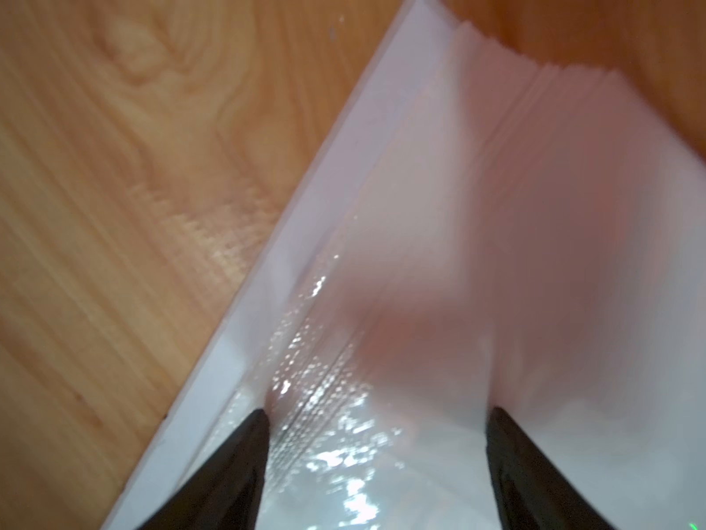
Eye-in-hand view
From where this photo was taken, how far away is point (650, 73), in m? 0.079 m
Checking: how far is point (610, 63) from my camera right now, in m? 0.078 m
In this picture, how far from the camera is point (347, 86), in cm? 8.3 cm
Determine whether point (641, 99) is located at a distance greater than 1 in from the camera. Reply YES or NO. YES
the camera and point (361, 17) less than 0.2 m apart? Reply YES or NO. YES
